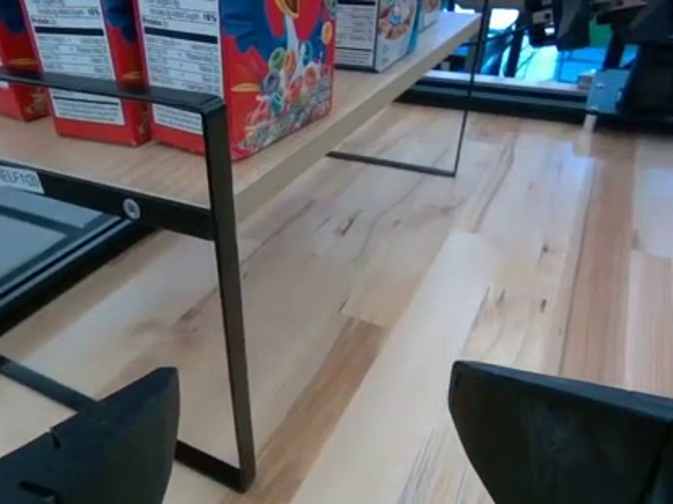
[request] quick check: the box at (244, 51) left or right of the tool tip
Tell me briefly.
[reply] The box at (244, 51) lies to the gripper's left.
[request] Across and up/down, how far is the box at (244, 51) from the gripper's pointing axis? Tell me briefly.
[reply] Move 1.7 cm left and 7.3 cm up.
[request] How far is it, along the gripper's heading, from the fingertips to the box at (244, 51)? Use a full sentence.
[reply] To be level with the box at (244, 51), the gripper must still advance 9.9 cm.
